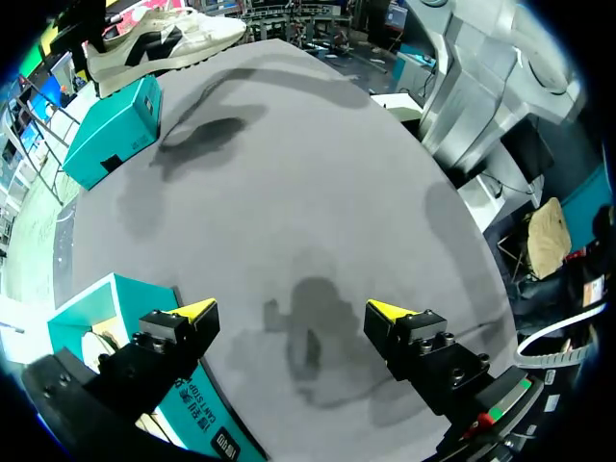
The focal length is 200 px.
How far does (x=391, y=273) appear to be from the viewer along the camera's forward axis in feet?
1.01

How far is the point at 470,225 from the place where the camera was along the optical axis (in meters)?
0.34

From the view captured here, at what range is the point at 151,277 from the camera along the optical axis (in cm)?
28.6

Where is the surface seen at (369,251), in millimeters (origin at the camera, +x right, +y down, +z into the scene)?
(110, 34, 320)

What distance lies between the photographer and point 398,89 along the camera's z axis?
0.99 meters

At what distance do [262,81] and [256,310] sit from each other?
2.054 ft

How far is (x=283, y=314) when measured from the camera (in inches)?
11.07

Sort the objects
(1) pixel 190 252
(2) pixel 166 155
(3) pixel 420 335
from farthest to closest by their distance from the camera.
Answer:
(2) pixel 166 155 → (1) pixel 190 252 → (3) pixel 420 335

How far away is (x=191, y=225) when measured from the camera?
325 mm

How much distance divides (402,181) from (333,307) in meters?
0.28

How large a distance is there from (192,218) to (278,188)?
166 millimetres

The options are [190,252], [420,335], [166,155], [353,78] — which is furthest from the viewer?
[353,78]

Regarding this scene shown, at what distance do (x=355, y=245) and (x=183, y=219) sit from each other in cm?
30.7

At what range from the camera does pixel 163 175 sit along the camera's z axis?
364 millimetres

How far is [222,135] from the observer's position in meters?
0.41

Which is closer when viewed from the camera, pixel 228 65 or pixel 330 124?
pixel 330 124

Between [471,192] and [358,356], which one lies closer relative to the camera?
[358,356]

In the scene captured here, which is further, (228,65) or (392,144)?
(228,65)

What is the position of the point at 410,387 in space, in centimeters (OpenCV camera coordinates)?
(18.7, 26.9, 23.3)

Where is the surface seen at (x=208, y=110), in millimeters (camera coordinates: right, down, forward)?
(-255, -330, 446)

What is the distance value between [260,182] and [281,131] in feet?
0.47

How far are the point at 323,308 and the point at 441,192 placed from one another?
35.4 centimetres

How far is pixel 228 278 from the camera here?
0.30 meters
